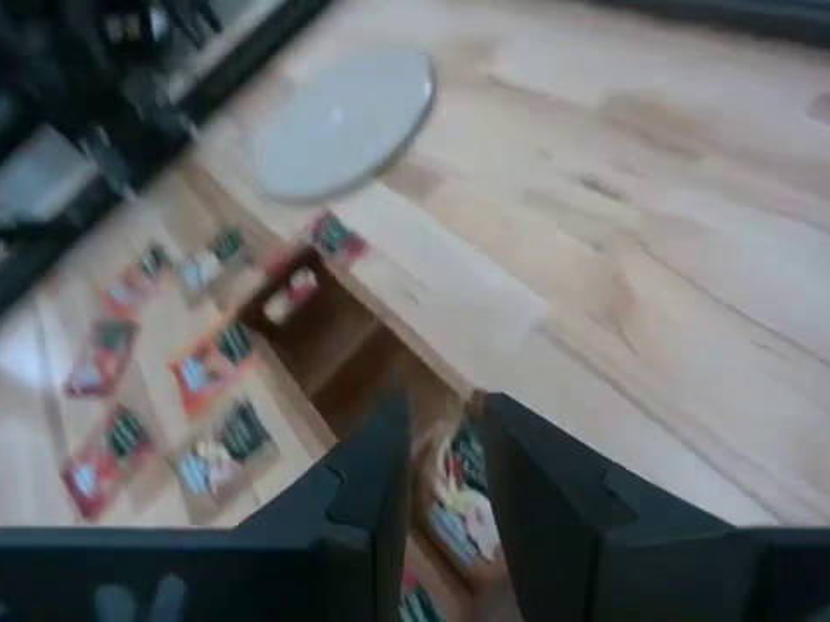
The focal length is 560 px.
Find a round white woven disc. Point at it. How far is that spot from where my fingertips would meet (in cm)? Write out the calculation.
Where the fingertips would meet: at (448, 410), depth ≈ 10.9 cm
Round white woven disc: at (346, 123), depth ≈ 52.2 cm
Forward = object depth - fingertip depth = 52.2 - 10.9 = 41.3 cm
Right of the fingertips ≈ -5.5 cm
Down from the fingertips ≈ -19.6 cm
Total distance = sqrt(forward^2 + right^2 + down^2) = sqrt(41.3^2 + (-5.5)^2 + (-19.6)^2) = 46.0 cm
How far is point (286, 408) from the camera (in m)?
0.392
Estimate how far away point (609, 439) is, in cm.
28.5
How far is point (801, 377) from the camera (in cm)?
25.9
